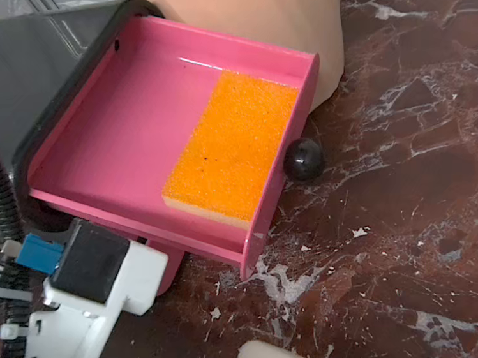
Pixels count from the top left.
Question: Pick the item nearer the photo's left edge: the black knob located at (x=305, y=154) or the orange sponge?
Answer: the orange sponge

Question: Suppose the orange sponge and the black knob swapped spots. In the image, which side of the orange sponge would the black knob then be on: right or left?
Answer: left

